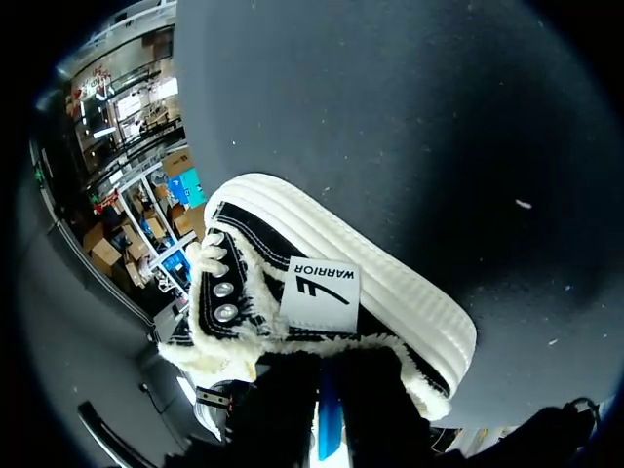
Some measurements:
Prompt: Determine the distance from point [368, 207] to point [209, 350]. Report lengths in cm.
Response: 11.3

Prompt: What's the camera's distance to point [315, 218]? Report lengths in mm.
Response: 122

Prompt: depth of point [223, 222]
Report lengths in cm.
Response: 13.9

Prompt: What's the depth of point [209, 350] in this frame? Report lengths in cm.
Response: 8.6

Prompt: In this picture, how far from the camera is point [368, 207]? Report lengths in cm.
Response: 10.1

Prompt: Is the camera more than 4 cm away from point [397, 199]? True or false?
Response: true

